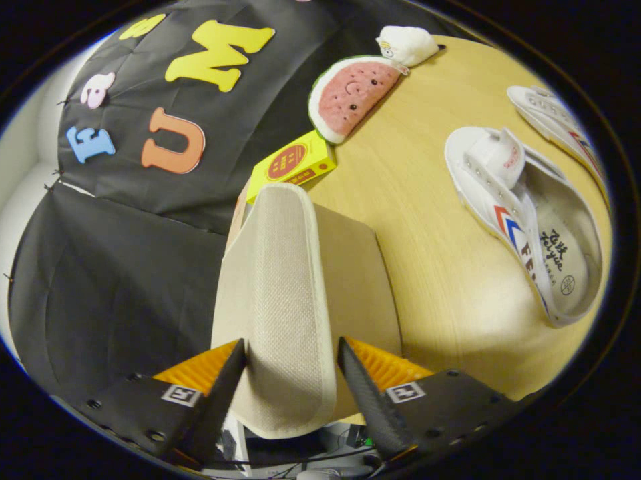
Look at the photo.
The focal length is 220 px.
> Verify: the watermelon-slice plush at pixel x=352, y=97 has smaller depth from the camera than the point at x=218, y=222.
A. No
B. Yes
B
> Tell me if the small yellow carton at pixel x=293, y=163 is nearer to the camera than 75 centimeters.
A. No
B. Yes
B
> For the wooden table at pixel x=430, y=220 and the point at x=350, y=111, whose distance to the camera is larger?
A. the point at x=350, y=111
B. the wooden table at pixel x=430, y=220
A
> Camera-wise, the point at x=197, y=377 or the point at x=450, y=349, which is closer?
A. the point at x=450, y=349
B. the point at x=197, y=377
B
